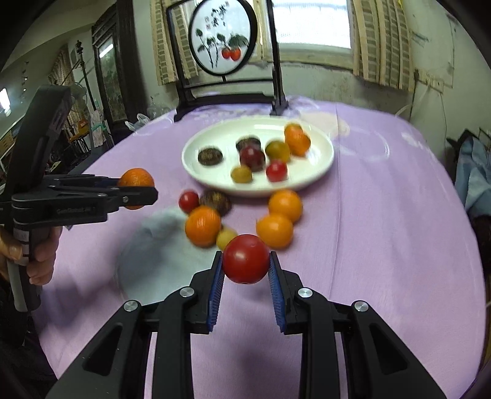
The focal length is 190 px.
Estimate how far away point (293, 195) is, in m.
0.21
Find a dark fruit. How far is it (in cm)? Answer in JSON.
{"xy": [208, 157], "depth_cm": 29.6}
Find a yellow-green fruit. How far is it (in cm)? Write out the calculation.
Pixel: (276, 150)
Endpoints: (265, 148), (290, 153)
Size in pixels = √((290 - 265)² + (153 - 148)²) = 25 px
Real size ≈ 4.0 cm
Distance from the camera = focal length × real size / size in pixels = 190 × 4.0 / 25 = 30.4 cm
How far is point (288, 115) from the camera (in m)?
0.47
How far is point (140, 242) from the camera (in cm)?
22.3
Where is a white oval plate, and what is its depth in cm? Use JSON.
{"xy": [222, 136], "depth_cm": 37.8}
